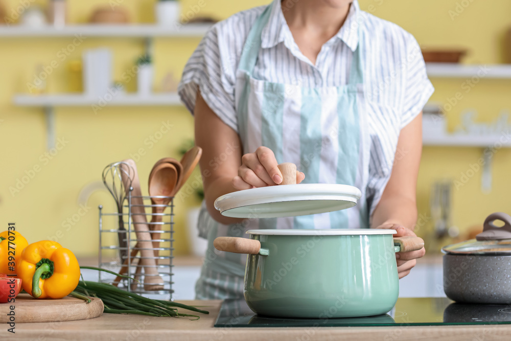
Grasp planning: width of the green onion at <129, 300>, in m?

The width of the green onion at <129, 300> is 0.06 metres.

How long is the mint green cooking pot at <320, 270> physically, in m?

The longest visible dimension of the mint green cooking pot at <320, 270> is 0.28 metres.

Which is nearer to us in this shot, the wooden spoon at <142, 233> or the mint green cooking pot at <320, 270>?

Out of the wooden spoon at <142, 233> and the mint green cooking pot at <320, 270>, closest to the camera is the mint green cooking pot.

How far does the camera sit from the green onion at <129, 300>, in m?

The depth of the green onion at <129, 300> is 1.22 metres.

